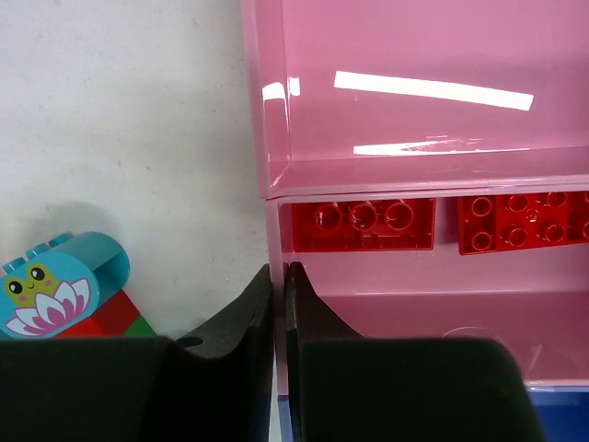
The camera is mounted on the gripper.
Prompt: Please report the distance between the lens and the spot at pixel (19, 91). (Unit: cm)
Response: about 18 cm

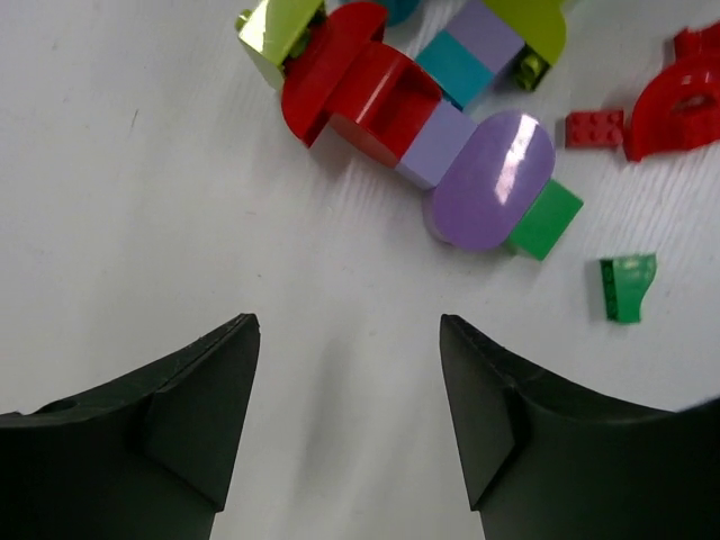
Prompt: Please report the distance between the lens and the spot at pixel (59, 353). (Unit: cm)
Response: about 26 cm

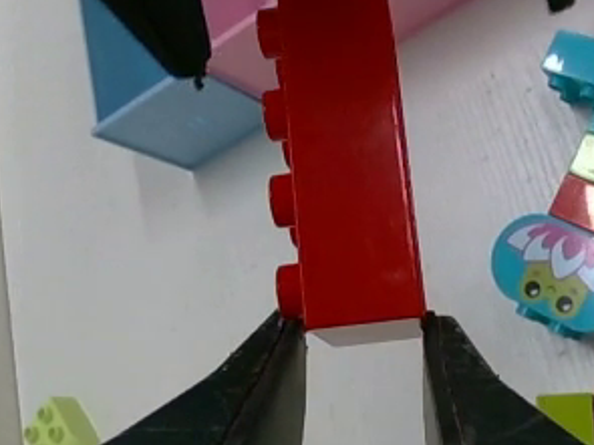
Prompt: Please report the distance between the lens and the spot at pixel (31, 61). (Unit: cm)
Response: about 62 cm

